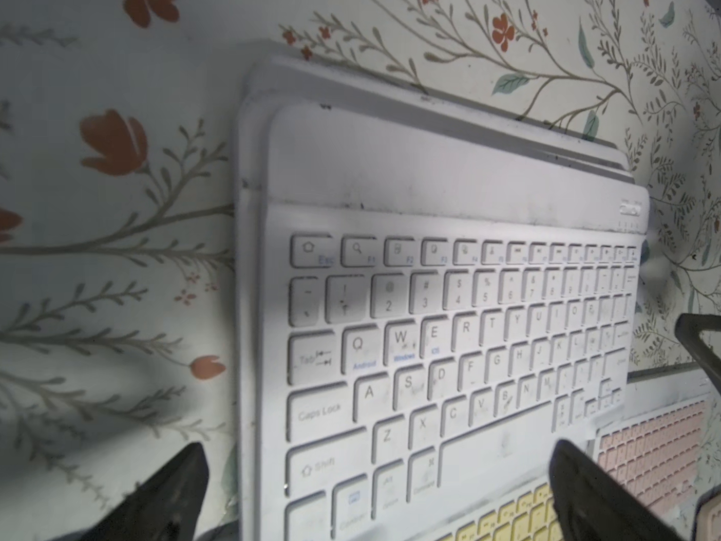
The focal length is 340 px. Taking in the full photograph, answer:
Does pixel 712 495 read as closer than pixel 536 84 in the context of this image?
No

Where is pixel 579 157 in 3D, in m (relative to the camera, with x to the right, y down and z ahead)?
(0.129, -0.062, 0.197)

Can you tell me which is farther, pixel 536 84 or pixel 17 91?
pixel 536 84

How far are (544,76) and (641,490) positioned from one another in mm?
342

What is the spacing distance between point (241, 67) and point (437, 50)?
0.273ft

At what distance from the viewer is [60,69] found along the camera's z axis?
3.45 inches

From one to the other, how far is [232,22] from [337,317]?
3.56 inches

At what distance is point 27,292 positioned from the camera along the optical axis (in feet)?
0.295

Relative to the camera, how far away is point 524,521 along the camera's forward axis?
0.683ft

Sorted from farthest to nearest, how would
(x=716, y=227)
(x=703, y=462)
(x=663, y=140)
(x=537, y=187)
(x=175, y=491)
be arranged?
(x=703, y=462), (x=716, y=227), (x=663, y=140), (x=537, y=187), (x=175, y=491)

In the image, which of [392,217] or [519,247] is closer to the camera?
[392,217]

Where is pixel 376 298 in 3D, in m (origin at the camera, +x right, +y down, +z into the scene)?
(0.006, 0.009, 0.118)

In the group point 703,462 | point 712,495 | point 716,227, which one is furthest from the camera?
point 712,495

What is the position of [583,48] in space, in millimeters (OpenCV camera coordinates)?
(131, -122, 193)

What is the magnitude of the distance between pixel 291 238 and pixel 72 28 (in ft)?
0.235

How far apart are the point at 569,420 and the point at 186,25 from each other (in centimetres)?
24.6

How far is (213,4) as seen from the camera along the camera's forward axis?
10.2 centimetres

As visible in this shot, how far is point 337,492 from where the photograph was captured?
0.398ft

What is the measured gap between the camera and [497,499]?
190 millimetres

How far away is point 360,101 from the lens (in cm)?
12.4

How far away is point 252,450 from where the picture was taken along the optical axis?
0.361ft

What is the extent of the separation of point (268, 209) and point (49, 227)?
54 mm

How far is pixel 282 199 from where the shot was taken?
0.328ft
